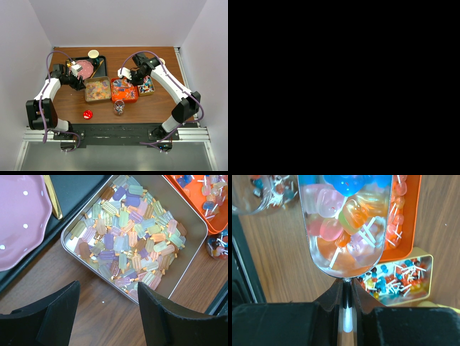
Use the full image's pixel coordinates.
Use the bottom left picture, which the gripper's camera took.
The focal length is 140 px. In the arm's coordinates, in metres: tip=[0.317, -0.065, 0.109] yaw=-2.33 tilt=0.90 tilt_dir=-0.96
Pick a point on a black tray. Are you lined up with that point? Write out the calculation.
Black tray: pixel (70, 196)
Going straight down, the gripper lands at: (97, 277)
Offset right in the picture: about -0.047 m
Offset up in the picture: about 0.136 m
Picture right, in the arm's axes = (cos(yaw), sin(yaw)) = (cos(-2.33), sin(-2.33)) = (-0.688, -0.725)
Picture up, in the arm's axes = (-sin(yaw), cos(yaw)) = (0.725, -0.688)
Move = offset right * picture right + offset up * picture up = -0.047 * (-0.688, -0.725) + 0.136 * (0.725, -0.688) = (0.131, -0.059) m
Target = tip + move = (0.317, -0.065) + (0.131, -0.059) = (0.448, -0.124) m
Length of the move = sqrt(0.131^2 + (-0.059)^2) = 0.144 m
Lined up (within 0.02 m)? 0.144 >= 0.02, so no
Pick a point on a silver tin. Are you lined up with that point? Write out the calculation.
Silver tin: pixel (194, 243)
Going straight down, the gripper lands at: (97, 277)
Offset right in the picture: about 0.175 m
Offset up in the picture: about 0.064 m
Picture right, in the arm's axes = (cos(yaw), sin(yaw)) = (cos(-2.33), sin(-2.33)) = (-0.688, -0.725)
Picture up, in the arm's axes = (-sin(yaw), cos(yaw)) = (0.725, -0.688)
Move = offset right * picture right + offset up * picture up = 0.175 * (-0.688, -0.725) + 0.064 * (0.725, -0.688) = (-0.074, -0.171) m
Target = tip + move = (0.317, -0.065) + (-0.074, -0.171) = (0.243, -0.236) m
Length of the move = sqrt((-0.074)^2 + (-0.171)^2) = 0.186 m
Lined up (within 0.02 m)? 0.186 >= 0.02, so no
